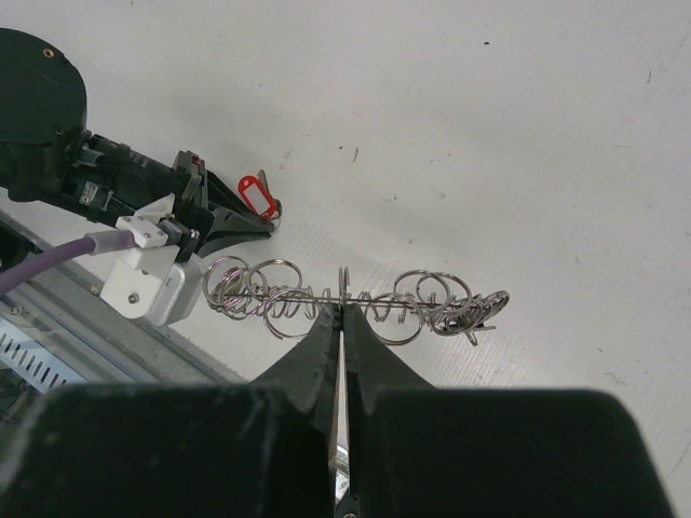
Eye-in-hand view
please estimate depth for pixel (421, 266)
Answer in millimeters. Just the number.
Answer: 372
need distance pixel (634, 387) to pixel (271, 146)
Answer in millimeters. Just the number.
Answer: 380
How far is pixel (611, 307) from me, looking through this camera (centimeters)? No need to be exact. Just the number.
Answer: 34
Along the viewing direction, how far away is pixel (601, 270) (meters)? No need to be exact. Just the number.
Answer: 0.35
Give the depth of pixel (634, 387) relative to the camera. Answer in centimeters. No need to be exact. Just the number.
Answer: 33
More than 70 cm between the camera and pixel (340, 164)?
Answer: no
